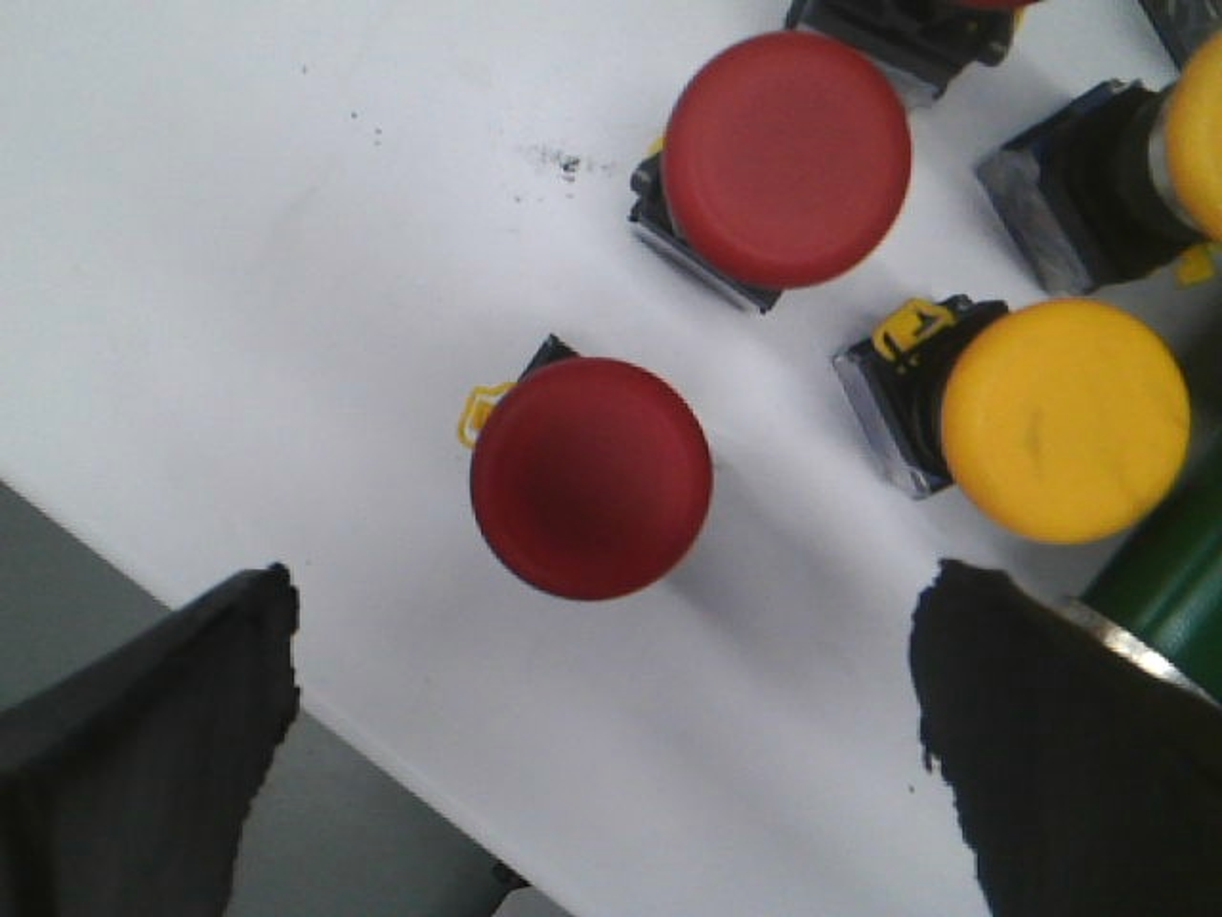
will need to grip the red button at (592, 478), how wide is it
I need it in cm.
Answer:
~3.8 cm
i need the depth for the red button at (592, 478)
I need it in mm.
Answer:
~147 mm
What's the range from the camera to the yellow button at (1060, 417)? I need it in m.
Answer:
~0.147 m
